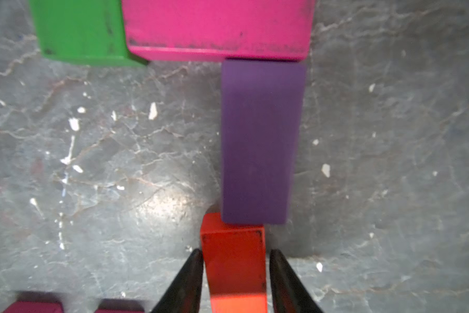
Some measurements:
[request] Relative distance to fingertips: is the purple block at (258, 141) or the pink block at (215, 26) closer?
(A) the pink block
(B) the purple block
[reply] (B)
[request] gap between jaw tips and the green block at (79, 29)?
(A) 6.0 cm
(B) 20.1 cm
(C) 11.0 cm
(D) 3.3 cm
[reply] (C)
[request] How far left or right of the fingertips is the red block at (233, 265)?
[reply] Left 0.3 cm.
